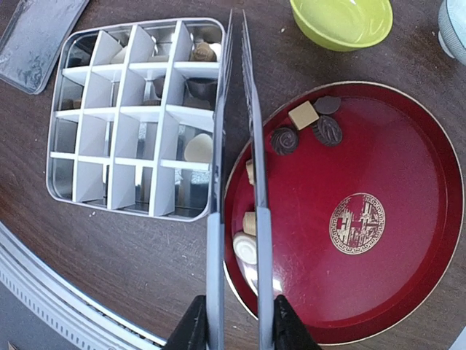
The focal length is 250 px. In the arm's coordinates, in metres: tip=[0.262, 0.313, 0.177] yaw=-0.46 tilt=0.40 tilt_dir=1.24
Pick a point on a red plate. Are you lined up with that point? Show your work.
Red plate: pixel (366, 209)
Going straight down, the gripper lands at: (247, 227)
Error right in the picture ~ 0.132 m
Error up in the picture ~ 0.010 m
Picture right, in the arm's axes = (cos(yaw), sin(yaw)) = (cos(-0.46), sin(-0.46)) = (0.896, -0.444)
Picture up, in the arm's axes = (-sin(yaw), cos(yaw)) = (0.444, 0.896)
Move = error right * picture right + error up * picture up = 0.132 * (0.896, -0.444) + 0.010 * (0.444, 0.896) = (0.123, -0.050) m
Goal = tip + move = (0.262, 0.313) + (0.123, -0.050) = (0.385, 0.263) m
Length of the move = sqrt(0.123**2 + (-0.050)**2) = 0.133 m
Lined up (within 0.02 m)? 0.133 >= 0.02, so no
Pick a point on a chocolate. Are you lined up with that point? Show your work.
Chocolate: pixel (285, 138)
Going straight down, the gripper lands at: (247, 227)
Error right in the picture ~ 0.037 m
Error up in the picture ~ 0.084 m
Picture right, in the arm's axes = (cos(yaw), sin(yaw)) = (cos(-0.46), sin(-0.46)) = (0.896, -0.444)
Picture up, in the arm's axes = (-sin(yaw), cos(yaw)) = (0.444, 0.896)
Move = error right * picture right + error up * picture up = 0.037 * (0.896, -0.444) + 0.084 * (0.444, 0.896) = (0.070, 0.059) m
Goal = tip + move = (0.262, 0.313) + (0.070, 0.059) = (0.332, 0.372) m
Length of the move = sqrt(0.070**2 + 0.059**2) = 0.092 m
Lined up (within 0.02 m)? 0.092 >= 0.02, so no
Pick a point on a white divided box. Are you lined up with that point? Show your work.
White divided box: pixel (115, 156)
Going straight down, the gripper lands at: (247, 227)
Error right in the picture ~ -0.114 m
Error up in the picture ~ 0.071 m
Picture right, in the arm's axes = (cos(yaw), sin(yaw)) = (cos(-0.46), sin(-0.46)) = (0.896, -0.444)
Picture up, in the arm's axes = (-sin(yaw), cos(yaw)) = (0.444, 0.896)
Move = error right * picture right + error up * picture up = -0.114 * (0.896, -0.444) + 0.071 * (0.444, 0.896) = (-0.071, 0.114) m
Goal = tip + move = (0.262, 0.313) + (-0.071, 0.114) = (0.191, 0.427) m
Length of the move = sqrt((-0.071)**2 + 0.114**2) = 0.134 m
Lined up (within 0.02 m)? 0.134 >= 0.02, so no
